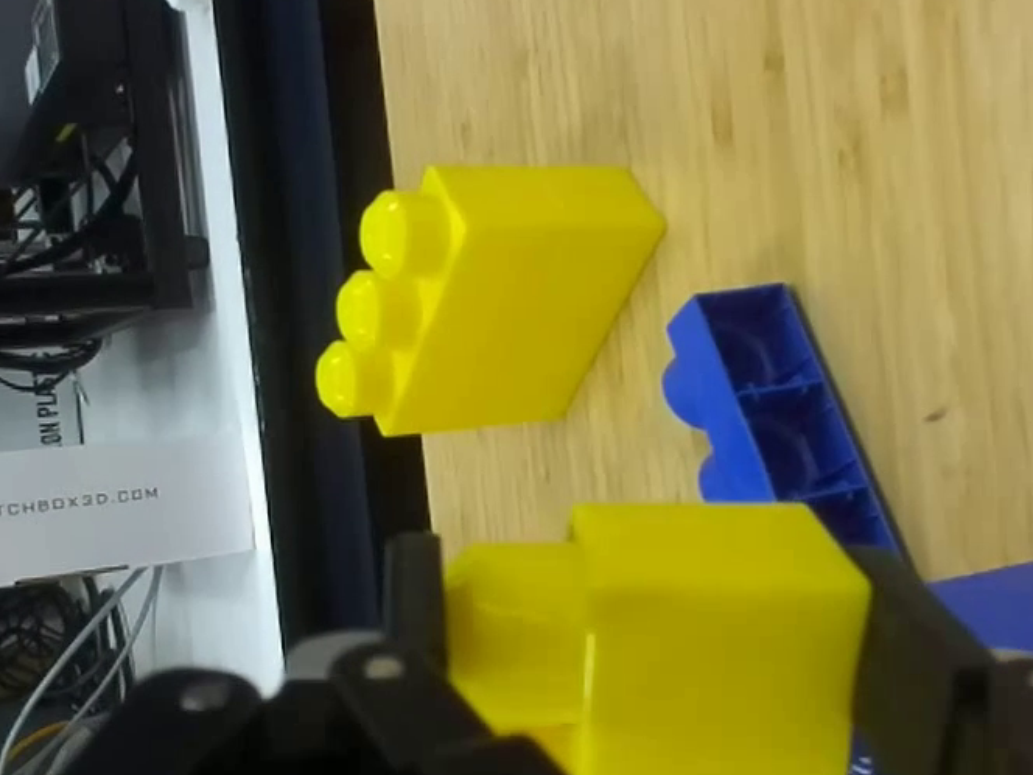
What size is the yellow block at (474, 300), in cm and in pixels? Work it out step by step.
Physical size ≈ 10.3 cm
Edges: (338, 300), (624, 300)
Apparent size = 624 - 338 = 286 px
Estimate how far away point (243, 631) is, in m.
0.739
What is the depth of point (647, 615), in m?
0.155
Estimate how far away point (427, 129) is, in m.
0.535
